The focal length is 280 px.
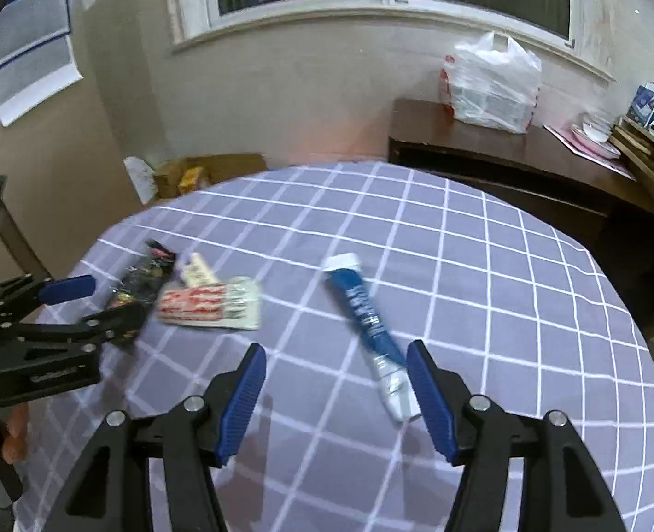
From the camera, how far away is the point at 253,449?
112 millimetres

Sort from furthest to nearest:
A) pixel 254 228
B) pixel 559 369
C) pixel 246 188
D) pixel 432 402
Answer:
pixel 246 188 → pixel 254 228 → pixel 559 369 → pixel 432 402

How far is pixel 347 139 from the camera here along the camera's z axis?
936mm

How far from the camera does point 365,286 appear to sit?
178 mm

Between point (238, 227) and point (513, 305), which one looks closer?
point (513, 305)

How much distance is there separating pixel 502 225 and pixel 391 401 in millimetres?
183

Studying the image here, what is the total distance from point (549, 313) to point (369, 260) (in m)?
0.135

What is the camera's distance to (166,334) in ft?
0.524

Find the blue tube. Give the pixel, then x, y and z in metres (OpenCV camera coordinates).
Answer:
[366, 322], at (0.021, 0.029, 0.145)

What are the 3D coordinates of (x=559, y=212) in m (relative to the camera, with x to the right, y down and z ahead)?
(0.523, -0.126, 0.473)

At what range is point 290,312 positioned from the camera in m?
0.168

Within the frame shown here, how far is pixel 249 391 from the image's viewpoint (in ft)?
0.291

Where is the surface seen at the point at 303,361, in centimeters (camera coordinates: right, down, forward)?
(-1.3, 5.0, 14.5)

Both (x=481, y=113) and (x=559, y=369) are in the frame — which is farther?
(x=481, y=113)

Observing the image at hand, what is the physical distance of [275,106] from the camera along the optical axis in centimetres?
89.5

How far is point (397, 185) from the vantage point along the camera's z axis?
0.260 m

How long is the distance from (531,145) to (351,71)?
581 mm

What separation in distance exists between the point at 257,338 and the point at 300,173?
0.191 m
